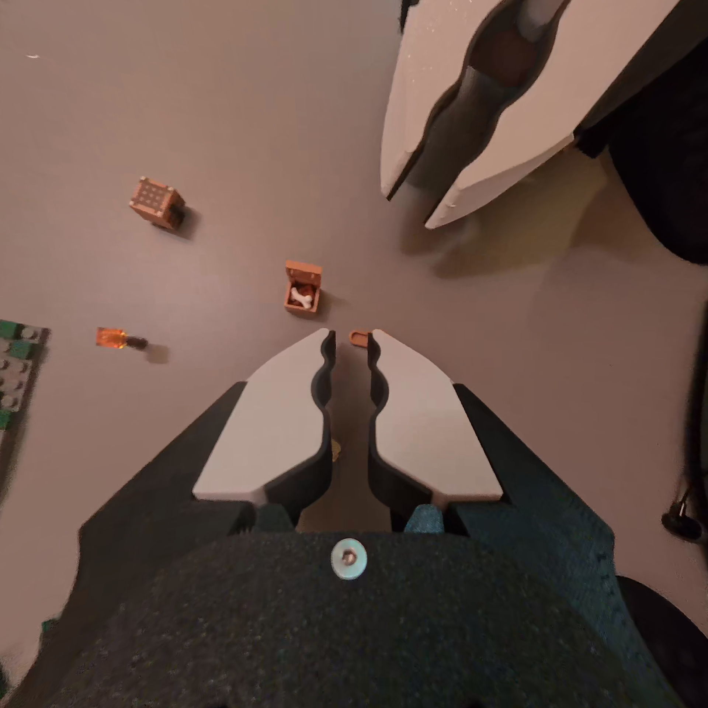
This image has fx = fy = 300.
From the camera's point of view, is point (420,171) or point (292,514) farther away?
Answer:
Point (420,171)
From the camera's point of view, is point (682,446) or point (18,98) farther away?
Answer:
Point (682,446)
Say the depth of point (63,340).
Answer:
0.145 meters
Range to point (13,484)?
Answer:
0.138 meters
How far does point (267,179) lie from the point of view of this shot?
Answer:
0.162 meters
